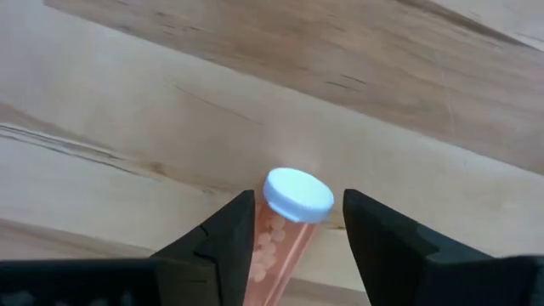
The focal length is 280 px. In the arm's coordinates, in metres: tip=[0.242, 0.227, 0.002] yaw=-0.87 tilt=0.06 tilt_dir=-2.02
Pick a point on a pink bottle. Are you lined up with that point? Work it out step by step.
Pink bottle: at (285, 229)
Where the gripper would land: (304, 199)
Error right in the picture ≈ -0.006 m
Error up in the picture ≈ -0.017 m
Picture right, in the arm's axes = (cos(yaw), sin(yaw)) = (cos(-0.87), sin(-0.87)) = (0.645, -0.764)
Picture up, in the arm's axes = (-sin(yaw), cos(yaw)) = (0.764, 0.645)
Move = error right × picture right + error up × picture up = -0.006 × (0.645, -0.764) + (-0.017) × (0.764, 0.645) = (-0.017, -0.006) m
New position = tip + move = (0.242, 0.227) + (-0.017, -0.006) = (0.225, 0.221) m
Distance to move = √((-0.017)² + (-0.006)²) = 0.018 m
Lined up (within 0.02 m)? 0.018 < 0.02, so yes
